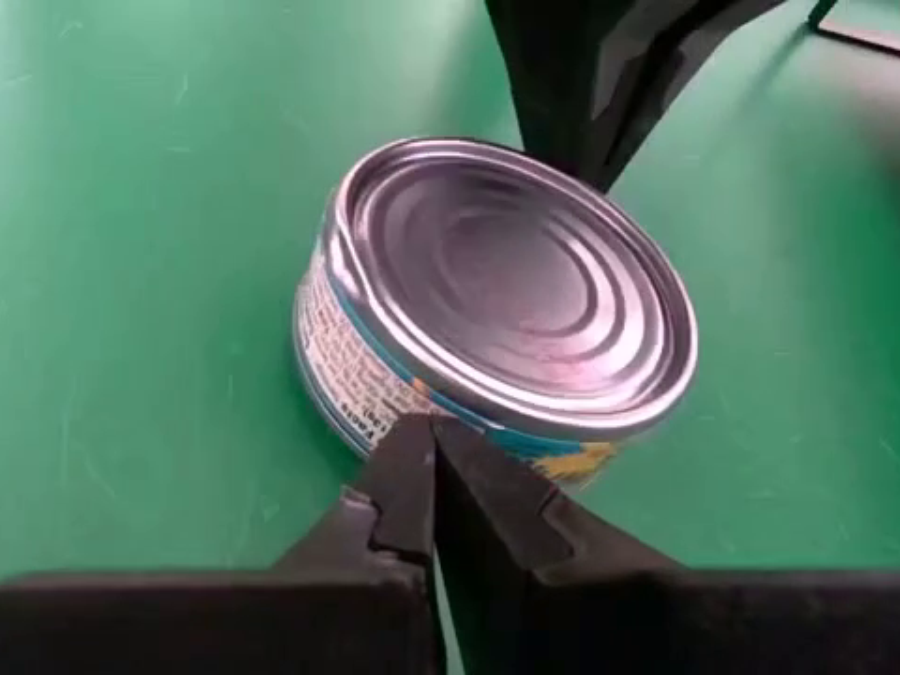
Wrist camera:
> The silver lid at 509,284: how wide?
about 8 centimetres
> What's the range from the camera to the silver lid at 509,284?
about 12 centimetres
